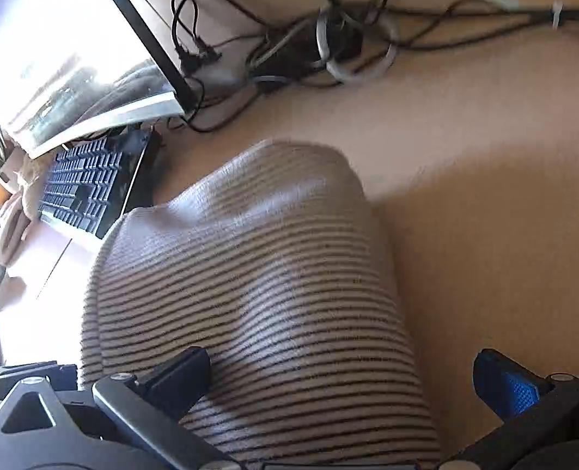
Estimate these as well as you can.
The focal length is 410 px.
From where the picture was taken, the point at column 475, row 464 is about 2.1 inches away.
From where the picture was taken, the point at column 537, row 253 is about 6.0 inches away.
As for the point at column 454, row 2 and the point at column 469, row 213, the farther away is the point at column 454, row 2.
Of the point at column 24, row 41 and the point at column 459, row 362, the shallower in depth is the point at column 459, row 362.
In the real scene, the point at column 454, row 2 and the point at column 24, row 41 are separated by 15.3 inches, point to point.
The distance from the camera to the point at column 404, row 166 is 9.0 inches.
